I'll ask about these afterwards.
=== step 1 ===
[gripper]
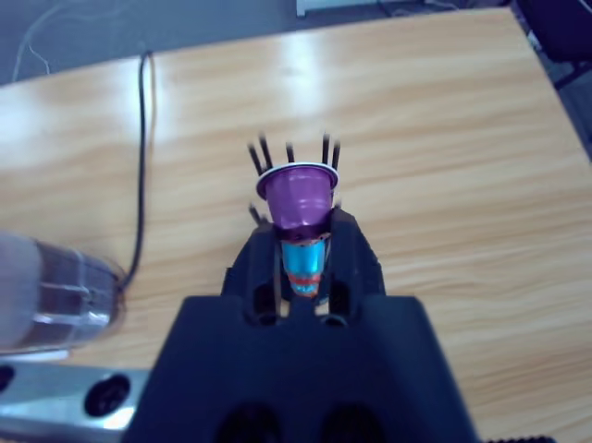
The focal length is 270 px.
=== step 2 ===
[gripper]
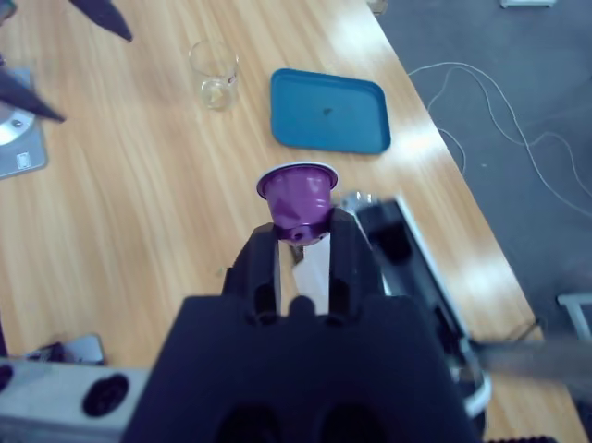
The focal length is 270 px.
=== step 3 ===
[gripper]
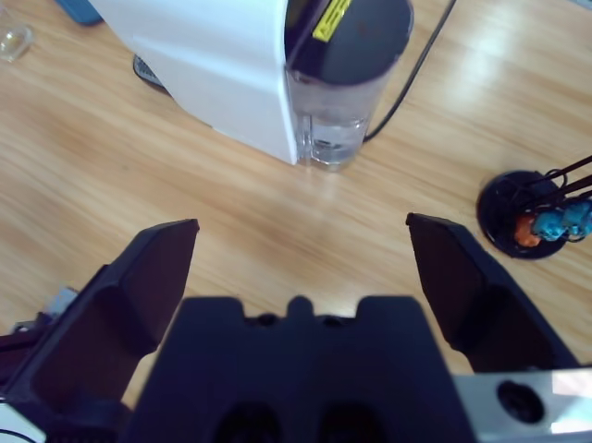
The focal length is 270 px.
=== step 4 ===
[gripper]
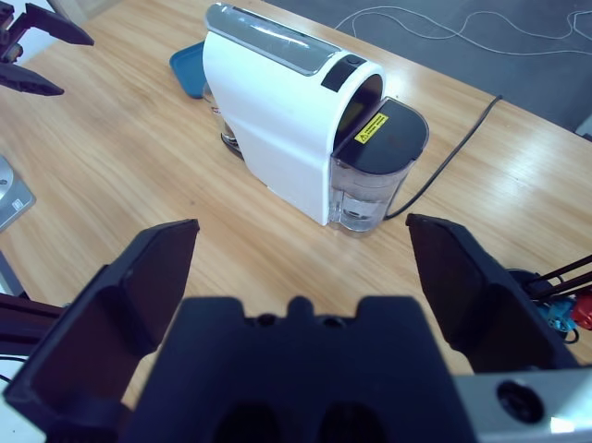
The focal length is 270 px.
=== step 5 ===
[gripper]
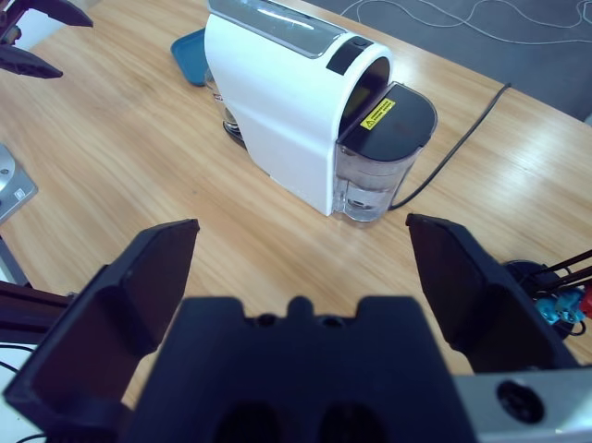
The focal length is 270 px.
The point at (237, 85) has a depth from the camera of 31.6 centimetres.
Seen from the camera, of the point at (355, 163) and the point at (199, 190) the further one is the point at (199, 190).
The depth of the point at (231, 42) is 28.5 centimetres.
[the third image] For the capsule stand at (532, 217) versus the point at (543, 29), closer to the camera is the capsule stand at (532, 217).
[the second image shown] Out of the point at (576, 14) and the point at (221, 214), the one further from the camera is the point at (576, 14).
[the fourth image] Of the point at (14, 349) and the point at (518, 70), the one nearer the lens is the point at (14, 349).
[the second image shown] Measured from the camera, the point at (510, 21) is 211.3 centimetres away.
